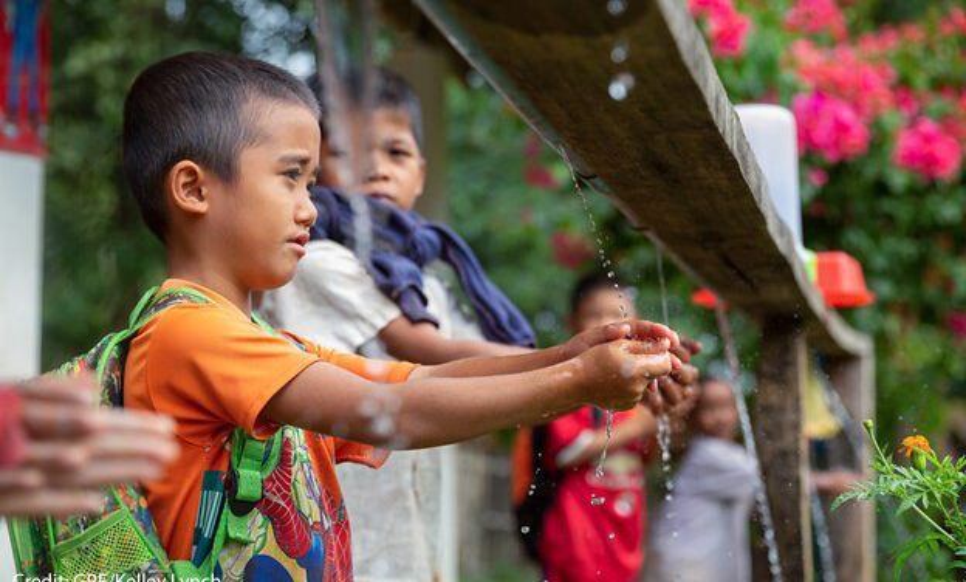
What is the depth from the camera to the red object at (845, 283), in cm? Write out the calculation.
Edges: (816, 253), (873, 302)
Real span parallel to the image plane ≈ 22.4 cm
Span in the image = √((873 − 816)² + (302 − 253)²) = 75 px
Focal length ≈ 1390 px
Depth = focal length × real span / span in the image = 1390 × 22.4 / 75 = 415.1 cm
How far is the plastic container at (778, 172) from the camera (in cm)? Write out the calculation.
Edges: (744, 104), (801, 245)
Real span parallel to the image plane ≈ 39.1 cm
Span in the image = √((801 − 744)² + (245 − 104)²) = 152 px
Depth = focal length × real span / span in the image = 1390 × 39.1 / 152 = 357.6 cm
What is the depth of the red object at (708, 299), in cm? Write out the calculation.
Edges: (692, 294), (724, 305)
Real span parallel to the image plane ≈ 9.9 cm
Span in the image = √((724 − 692)² + (305 − 294)²) = 34 px
Depth = focal length × real span / span in the image = 1390 × 9.9 / 34 = 404.7 cm
